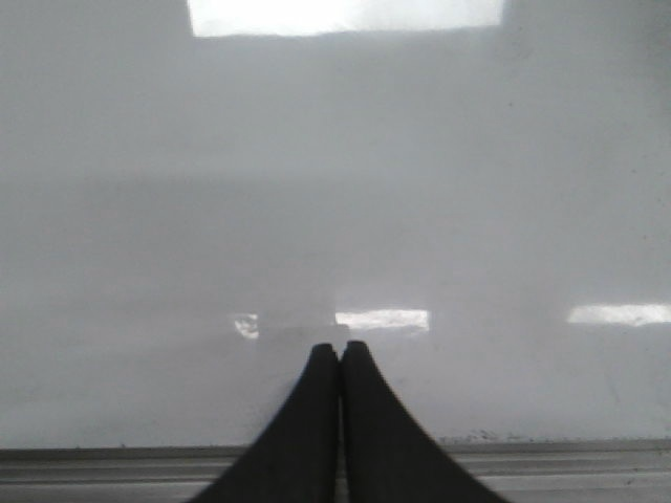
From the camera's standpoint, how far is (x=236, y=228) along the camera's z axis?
0.157m

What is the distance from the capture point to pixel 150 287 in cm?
15.4

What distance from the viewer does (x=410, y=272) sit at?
159 millimetres

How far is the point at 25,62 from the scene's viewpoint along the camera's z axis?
0.151 m

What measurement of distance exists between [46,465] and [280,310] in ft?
0.249

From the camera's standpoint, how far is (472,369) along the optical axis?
15.5 centimetres

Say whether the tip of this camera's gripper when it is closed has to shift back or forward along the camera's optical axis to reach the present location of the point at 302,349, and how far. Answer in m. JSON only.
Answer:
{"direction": "forward", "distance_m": 0.037}

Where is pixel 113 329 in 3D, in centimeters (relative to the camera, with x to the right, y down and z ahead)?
(-6.6, 2.6, 15.2)

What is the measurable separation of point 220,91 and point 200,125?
0.47 inches

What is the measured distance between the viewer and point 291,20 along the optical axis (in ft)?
0.524

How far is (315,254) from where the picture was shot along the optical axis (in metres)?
0.158

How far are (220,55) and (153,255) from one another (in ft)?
0.211

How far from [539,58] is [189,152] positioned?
0.114 m

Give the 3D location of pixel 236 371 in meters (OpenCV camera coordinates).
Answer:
(-0.030, 0.039, 0.152)

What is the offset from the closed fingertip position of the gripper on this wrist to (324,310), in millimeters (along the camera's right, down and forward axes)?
(-5, -10, 39)

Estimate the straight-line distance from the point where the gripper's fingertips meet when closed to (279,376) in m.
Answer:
0.041

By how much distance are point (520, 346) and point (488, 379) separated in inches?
0.57

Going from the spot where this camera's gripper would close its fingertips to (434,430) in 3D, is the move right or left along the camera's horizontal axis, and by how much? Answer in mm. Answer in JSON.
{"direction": "right", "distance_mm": 27}

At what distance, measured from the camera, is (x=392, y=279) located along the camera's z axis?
0.159 m

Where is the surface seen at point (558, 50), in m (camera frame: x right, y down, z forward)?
(0.070, -0.061, 0.166)

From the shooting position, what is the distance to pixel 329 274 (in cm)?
15.8

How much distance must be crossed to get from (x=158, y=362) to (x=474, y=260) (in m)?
0.100
